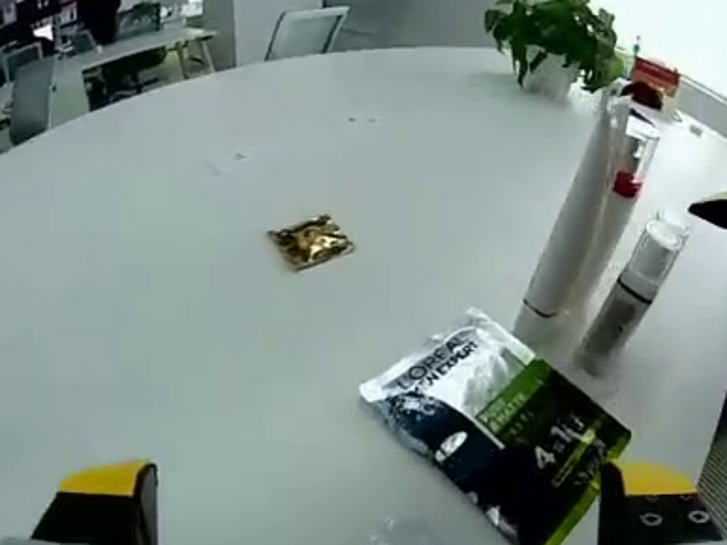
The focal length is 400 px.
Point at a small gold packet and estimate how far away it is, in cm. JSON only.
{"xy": [310, 241], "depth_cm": 36.1}
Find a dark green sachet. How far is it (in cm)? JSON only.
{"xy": [500, 427], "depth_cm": 23.0}
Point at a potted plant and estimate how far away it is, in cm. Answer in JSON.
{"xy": [558, 29], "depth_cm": 71.7}
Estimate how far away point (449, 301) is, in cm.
31.5
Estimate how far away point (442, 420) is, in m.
0.234
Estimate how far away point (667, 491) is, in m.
0.066
